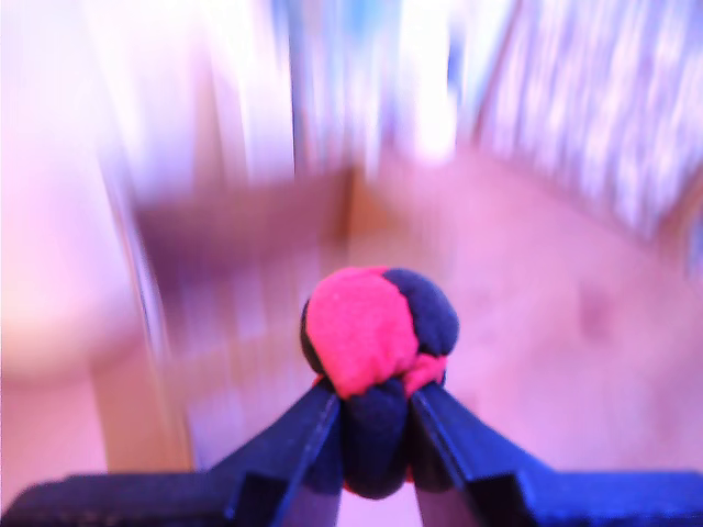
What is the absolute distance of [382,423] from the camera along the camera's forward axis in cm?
10.0

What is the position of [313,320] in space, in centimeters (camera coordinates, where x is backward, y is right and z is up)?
(-10.7, -0.9, -1.1)

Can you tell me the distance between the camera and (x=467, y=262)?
0.519m

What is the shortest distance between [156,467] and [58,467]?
66mm

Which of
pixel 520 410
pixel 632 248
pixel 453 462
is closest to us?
pixel 453 462

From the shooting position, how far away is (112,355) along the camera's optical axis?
1.340ft

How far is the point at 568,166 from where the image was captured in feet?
2.003

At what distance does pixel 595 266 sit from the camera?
530 millimetres

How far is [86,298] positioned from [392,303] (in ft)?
1.081

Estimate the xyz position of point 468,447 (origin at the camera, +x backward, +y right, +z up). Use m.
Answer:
(-0.084, 0.019, -0.030)

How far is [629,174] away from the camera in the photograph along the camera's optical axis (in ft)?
1.821

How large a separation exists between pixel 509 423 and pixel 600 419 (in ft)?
0.244

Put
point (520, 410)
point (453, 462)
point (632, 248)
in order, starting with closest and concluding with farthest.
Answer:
point (453, 462), point (520, 410), point (632, 248)

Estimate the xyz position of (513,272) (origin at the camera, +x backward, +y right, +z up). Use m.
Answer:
(-0.512, 0.164, -0.005)

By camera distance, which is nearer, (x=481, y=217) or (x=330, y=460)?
(x=330, y=460)

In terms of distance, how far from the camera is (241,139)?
1.550ft

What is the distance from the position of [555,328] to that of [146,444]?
0.357 meters

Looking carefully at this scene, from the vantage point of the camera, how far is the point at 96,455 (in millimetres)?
348

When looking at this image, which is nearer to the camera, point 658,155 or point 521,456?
point 521,456

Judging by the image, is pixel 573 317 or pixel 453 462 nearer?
pixel 453 462

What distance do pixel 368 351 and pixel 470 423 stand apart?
0.023 meters

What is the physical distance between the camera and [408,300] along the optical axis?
0.109m

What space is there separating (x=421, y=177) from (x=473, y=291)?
20.3cm
